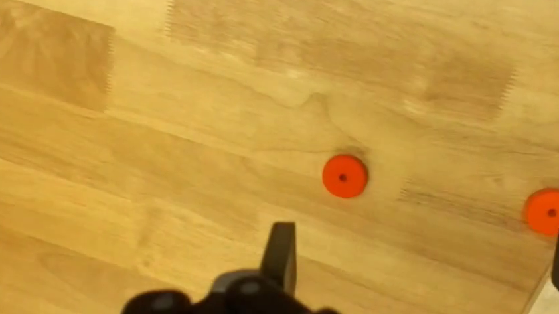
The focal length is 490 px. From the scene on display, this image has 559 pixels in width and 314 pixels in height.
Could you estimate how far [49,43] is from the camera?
451 millimetres

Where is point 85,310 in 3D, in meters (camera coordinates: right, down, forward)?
(-0.204, 0.163, 0.534)

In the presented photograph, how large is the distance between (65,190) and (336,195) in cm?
26.9

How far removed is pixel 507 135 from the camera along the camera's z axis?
351 millimetres

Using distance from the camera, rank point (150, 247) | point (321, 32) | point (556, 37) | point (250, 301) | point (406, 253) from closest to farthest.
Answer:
point (250, 301), point (556, 37), point (321, 32), point (406, 253), point (150, 247)

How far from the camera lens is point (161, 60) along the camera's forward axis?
0.42 m

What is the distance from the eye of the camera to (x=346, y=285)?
430 millimetres

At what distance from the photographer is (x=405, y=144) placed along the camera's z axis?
1.239ft

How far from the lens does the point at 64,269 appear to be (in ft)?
1.72

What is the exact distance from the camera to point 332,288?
0.43m

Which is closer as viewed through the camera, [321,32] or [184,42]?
[321,32]

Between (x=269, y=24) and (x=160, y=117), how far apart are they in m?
0.13

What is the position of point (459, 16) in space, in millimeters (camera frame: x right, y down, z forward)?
(128, -100, 340)

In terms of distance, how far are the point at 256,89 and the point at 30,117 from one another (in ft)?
0.74

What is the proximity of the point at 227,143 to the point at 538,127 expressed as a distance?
24.9 cm

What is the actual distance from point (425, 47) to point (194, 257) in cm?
28.4

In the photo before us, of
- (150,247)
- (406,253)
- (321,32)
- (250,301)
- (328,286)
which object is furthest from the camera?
(150,247)

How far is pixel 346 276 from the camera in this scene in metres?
0.43

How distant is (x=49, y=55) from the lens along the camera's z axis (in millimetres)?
454

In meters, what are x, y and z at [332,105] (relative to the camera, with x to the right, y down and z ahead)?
(0.043, -0.041, 0.388)

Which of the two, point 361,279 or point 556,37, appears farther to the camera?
point 361,279

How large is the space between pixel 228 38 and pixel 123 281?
0.890 ft

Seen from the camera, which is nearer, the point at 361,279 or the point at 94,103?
the point at 361,279
